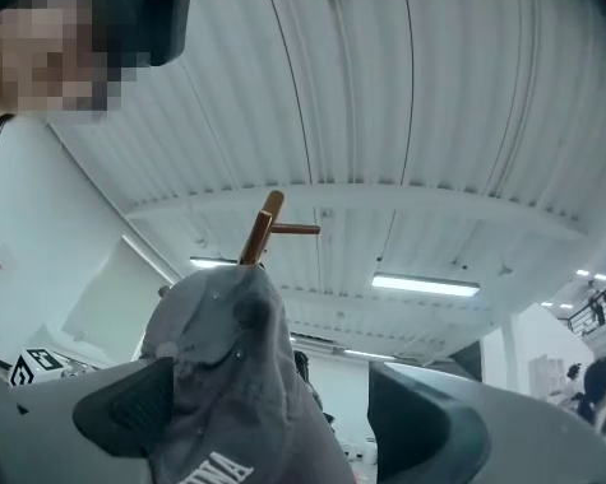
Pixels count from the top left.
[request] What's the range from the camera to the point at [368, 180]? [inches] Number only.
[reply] 61.9
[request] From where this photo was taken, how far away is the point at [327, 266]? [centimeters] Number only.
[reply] 251.9
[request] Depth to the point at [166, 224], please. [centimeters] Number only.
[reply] 246.5
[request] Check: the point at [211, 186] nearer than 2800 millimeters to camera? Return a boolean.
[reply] true
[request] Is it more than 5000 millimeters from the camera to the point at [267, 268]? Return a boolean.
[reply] false
